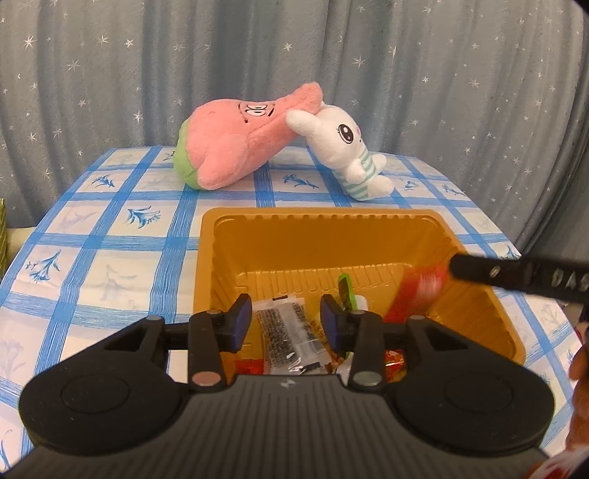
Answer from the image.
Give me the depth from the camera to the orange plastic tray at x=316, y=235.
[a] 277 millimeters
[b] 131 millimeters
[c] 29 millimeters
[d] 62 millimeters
[a] 277 millimeters
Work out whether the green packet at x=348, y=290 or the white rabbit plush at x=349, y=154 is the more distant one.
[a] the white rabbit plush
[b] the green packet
[a] the white rabbit plush
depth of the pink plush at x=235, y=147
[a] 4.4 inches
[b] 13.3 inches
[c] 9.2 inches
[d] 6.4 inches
[b] 13.3 inches
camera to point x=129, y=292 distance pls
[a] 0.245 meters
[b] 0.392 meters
[a] 0.245 meters
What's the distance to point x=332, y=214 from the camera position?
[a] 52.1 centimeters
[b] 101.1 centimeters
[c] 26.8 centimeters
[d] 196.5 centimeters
[c] 26.8 centimeters
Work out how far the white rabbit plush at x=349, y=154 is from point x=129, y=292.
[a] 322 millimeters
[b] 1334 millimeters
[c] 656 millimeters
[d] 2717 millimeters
[a] 322 millimeters
